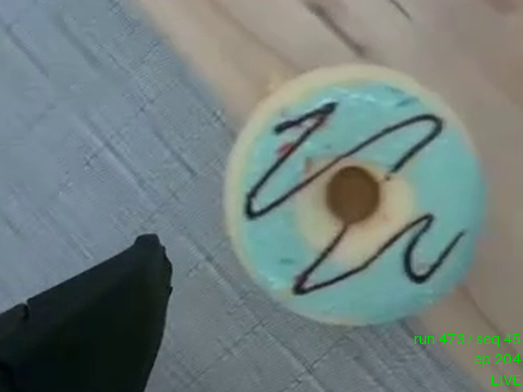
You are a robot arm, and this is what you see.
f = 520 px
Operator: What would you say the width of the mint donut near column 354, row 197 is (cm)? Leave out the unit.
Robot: 7.9
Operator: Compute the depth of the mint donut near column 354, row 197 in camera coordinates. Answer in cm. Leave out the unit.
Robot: 16.6
